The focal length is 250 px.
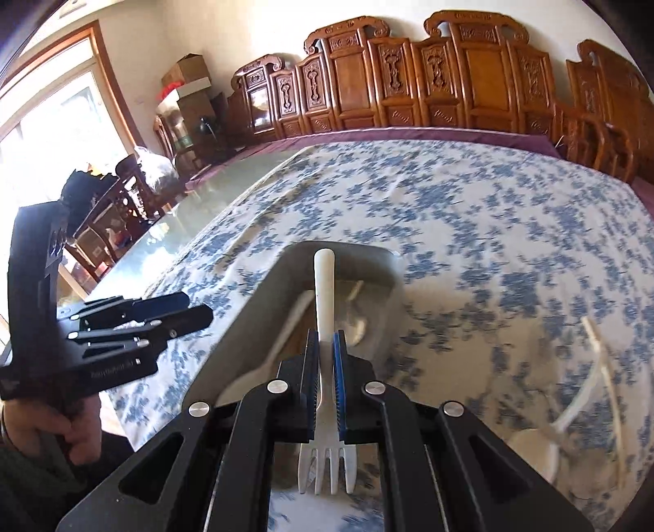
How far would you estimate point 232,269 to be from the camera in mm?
355

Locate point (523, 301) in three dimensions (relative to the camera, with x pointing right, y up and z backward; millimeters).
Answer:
(195, -25, -191)

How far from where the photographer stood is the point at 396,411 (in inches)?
2.60

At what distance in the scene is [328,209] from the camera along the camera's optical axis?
1.298 feet

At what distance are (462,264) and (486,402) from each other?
0.497ft

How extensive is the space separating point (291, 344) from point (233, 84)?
6.635 ft

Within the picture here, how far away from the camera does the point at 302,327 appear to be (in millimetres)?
246

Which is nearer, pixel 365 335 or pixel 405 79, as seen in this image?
pixel 365 335

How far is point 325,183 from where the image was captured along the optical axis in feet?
1.565

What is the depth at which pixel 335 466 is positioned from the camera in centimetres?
12.1

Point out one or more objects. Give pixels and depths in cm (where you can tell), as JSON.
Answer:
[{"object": "white plastic fork", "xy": [325, 295], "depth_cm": 14.5}, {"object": "white spoon", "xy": [536, 450]}, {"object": "tray", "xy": [254, 303], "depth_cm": 22.4}, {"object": "chopstick", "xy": [605, 368]}]

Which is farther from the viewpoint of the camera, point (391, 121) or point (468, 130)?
point (391, 121)

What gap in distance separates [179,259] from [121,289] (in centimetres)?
21.1

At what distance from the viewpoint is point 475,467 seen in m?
0.041

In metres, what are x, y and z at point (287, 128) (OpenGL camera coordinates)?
(-0.247, 0.959, -1.426)

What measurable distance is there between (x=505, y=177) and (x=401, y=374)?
39.9 cm

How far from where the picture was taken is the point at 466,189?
344 millimetres

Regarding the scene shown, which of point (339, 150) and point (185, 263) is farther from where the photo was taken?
point (339, 150)
